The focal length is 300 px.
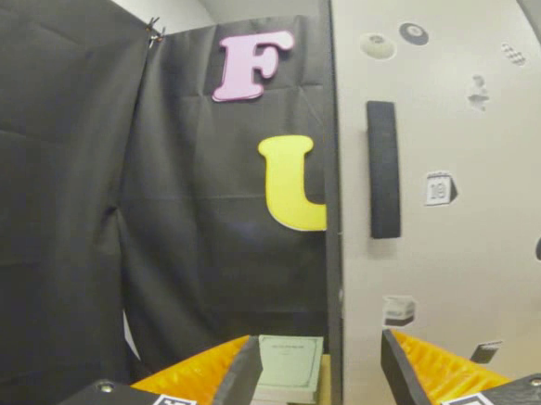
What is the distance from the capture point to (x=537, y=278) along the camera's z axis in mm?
270

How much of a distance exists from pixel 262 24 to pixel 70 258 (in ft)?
4.038

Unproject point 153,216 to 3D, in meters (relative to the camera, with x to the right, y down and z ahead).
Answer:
(-0.426, 0.060, 1.016)

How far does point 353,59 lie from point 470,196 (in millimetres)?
267

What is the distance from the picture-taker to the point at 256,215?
37.27 inches

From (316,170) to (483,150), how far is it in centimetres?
61.7

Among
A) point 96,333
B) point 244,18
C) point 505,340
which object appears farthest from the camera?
point 244,18

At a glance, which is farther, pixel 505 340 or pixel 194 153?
pixel 194 153

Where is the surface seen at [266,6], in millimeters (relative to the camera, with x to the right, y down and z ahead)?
(-128, -2054, 2205)

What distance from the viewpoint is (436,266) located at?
0.316 m

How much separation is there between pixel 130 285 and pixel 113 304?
0.128 m

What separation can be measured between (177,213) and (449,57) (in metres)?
0.937

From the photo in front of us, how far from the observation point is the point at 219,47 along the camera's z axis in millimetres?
1064

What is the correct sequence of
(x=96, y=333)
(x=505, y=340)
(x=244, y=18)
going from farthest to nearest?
1. (x=244, y=18)
2. (x=96, y=333)
3. (x=505, y=340)

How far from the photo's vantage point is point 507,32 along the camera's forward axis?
0.931 feet

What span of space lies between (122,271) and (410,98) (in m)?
1.124

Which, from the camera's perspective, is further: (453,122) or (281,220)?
(281,220)

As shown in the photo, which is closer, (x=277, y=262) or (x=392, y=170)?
(x=392, y=170)

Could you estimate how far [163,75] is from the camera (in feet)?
3.560

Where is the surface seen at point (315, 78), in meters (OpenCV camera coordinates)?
(0.146, -0.504, 0.965)

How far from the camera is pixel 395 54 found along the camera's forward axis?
0.341 m

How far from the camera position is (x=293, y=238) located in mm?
915

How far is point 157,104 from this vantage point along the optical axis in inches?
41.72
